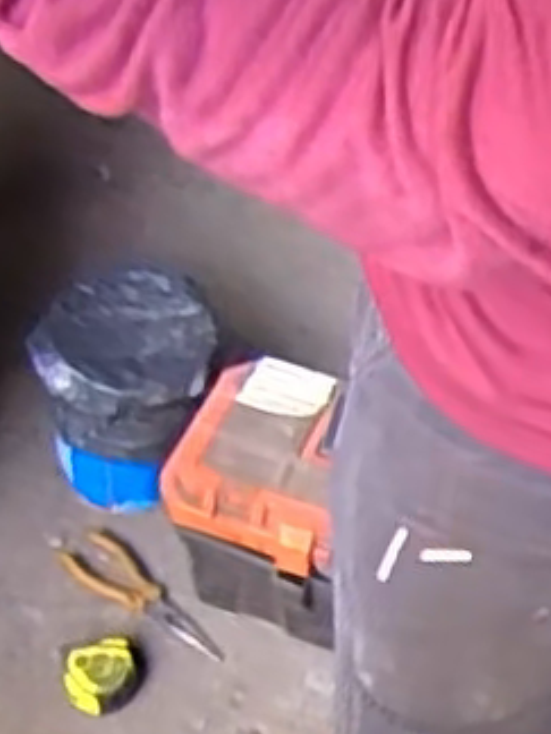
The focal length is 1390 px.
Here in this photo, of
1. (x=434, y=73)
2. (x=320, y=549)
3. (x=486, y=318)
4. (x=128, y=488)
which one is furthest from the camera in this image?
(x=128, y=488)

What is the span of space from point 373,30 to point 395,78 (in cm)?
1.2

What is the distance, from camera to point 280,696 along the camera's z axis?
137.0 cm

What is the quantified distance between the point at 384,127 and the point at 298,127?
0.082ft

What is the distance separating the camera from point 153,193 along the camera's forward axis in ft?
6.780

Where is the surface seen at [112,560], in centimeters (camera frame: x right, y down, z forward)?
(-17.4, 20.6, 151.4)

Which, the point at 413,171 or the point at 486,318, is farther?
the point at 486,318

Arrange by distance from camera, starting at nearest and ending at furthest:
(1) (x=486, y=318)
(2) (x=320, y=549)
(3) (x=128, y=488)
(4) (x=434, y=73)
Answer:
(4) (x=434, y=73)
(1) (x=486, y=318)
(2) (x=320, y=549)
(3) (x=128, y=488)

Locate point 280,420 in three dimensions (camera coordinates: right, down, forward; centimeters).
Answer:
(0.5, 5.0, 133.9)

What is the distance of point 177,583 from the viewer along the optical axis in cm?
149.3

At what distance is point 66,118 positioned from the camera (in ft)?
6.874

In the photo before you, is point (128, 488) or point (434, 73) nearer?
point (434, 73)

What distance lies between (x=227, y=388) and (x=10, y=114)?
2.758ft

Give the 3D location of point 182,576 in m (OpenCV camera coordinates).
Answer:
(-0.098, 0.221, 1.496)

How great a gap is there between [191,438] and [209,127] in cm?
100.0

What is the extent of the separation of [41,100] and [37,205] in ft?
0.755

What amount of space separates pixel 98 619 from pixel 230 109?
3.808 feet

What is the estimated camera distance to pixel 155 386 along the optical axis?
1.433 meters

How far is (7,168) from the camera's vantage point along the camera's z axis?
6.415 ft

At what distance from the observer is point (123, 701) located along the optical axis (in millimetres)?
1356

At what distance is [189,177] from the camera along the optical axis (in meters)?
2.094

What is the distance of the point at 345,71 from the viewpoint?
1.063ft

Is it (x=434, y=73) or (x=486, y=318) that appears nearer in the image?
(x=434, y=73)
